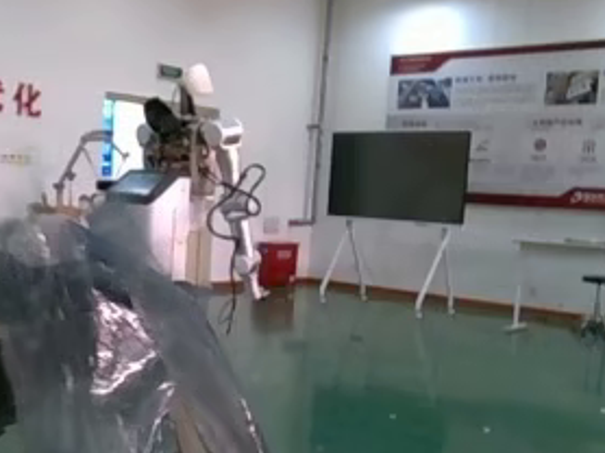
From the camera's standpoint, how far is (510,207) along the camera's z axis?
7.33m

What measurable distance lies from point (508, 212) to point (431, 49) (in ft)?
5.19

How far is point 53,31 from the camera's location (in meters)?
6.48

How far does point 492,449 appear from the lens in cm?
394.4

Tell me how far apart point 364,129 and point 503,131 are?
1.26m

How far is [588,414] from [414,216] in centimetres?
293.8

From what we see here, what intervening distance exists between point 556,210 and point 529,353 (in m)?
1.57

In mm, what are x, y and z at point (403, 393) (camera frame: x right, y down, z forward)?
(543, 917, 4767)

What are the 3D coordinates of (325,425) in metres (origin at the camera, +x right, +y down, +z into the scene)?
(0.103, 0.941, 4.038)

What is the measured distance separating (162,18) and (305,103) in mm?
1726

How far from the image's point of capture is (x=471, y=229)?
7.45 meters

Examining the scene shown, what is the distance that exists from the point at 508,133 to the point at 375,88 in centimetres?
131.6

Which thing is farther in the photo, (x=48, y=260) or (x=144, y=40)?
(x=144, y=40)

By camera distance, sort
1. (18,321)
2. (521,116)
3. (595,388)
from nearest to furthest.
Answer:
(18,321) < (595,388) < (521,116)

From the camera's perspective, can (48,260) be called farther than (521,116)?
No

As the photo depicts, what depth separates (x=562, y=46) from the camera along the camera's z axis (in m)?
7.18

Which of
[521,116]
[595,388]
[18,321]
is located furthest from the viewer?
[521,116]

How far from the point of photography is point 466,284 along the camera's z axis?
7.50 meters

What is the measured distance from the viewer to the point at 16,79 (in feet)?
20.63

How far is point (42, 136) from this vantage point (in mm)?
6489

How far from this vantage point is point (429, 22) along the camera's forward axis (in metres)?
7.79

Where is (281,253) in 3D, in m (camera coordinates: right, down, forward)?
(-0.199, 0.246, 7.621)

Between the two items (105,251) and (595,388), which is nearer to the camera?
(105,251)
